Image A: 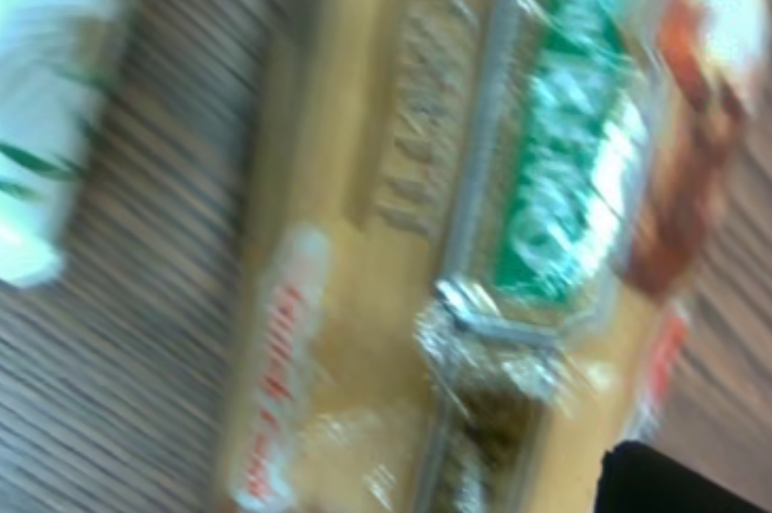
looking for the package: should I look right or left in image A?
Right
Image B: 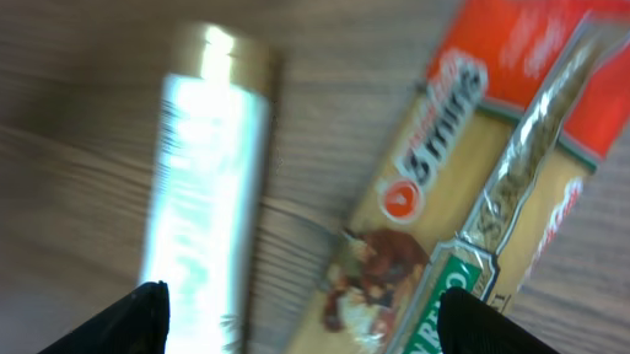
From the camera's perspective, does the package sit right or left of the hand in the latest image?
Right
